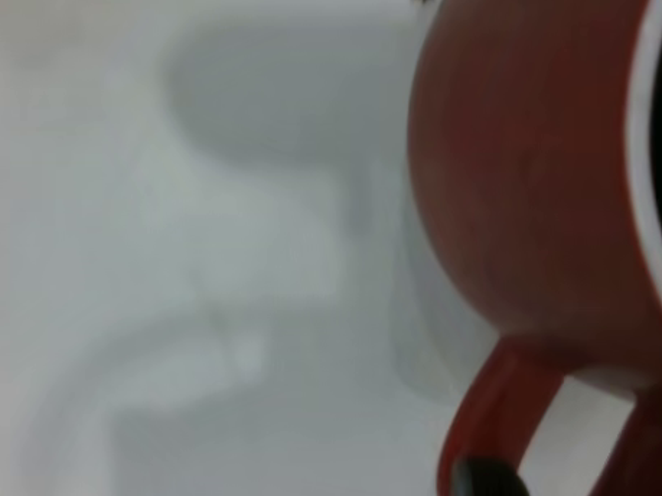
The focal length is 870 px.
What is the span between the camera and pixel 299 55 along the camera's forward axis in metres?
0.195

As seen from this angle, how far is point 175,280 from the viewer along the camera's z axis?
195 mm

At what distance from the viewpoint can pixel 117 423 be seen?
196 mm

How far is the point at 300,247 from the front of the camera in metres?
0.199

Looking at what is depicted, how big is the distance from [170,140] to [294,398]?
66mm

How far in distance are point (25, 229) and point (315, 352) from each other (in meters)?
0.070

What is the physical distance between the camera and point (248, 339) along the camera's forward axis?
20.0cm

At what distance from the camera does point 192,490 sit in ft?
0.659

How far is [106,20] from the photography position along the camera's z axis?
187 mm

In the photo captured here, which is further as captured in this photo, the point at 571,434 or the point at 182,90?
the point at 571,434

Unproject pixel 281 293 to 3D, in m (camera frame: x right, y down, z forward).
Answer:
(-0.011, 0.010, 0.200)

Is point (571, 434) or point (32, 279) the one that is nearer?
point (32, 279)

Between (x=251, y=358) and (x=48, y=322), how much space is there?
4.6cm

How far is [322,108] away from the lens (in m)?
0.197

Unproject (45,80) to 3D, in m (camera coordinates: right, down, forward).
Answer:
(-0.061, -0.036, 0.186)

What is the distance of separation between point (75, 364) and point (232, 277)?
40mm

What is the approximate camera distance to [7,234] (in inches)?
7.39

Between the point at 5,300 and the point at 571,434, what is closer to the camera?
the point at 5,300

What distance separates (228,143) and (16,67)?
0.047 meters

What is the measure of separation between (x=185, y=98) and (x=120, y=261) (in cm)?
3.9

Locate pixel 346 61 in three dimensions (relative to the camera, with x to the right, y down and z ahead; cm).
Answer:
(0.3, -4.1, 19.6)
